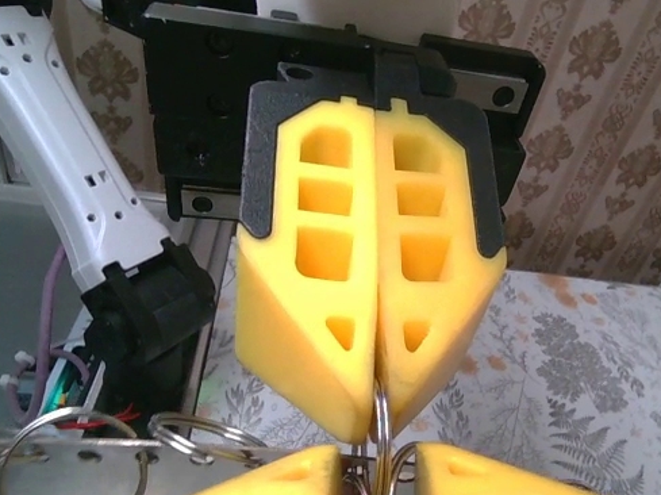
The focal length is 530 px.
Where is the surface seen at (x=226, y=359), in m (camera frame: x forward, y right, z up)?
(0.529, -0.103, -0.111)

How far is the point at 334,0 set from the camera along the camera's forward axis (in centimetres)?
13.5

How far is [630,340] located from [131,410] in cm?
59.1

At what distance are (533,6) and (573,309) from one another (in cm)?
38.2

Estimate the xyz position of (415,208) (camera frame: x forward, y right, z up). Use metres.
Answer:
(0.106, 0.017, 0.008)

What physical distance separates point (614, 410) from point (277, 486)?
0.592 meters

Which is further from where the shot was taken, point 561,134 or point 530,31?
point 561,134

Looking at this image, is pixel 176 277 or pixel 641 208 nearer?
pixel 176 277

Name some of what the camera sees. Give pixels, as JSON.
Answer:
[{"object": "keyring", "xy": [379, 418]}]

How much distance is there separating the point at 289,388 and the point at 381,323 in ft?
0.076

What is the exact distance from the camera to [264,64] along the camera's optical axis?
0.127m

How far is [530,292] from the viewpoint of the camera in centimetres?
69.6

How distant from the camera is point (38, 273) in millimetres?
582

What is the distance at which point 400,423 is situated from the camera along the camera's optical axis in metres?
0.089

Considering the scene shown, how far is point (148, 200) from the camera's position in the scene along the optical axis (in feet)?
2.331

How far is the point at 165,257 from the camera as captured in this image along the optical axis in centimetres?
41.1

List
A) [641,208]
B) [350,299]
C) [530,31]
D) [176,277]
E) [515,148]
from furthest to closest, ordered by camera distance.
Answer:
[641,208], [530,31], [176,277], [515,148], [350,299]

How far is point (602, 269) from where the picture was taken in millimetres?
831
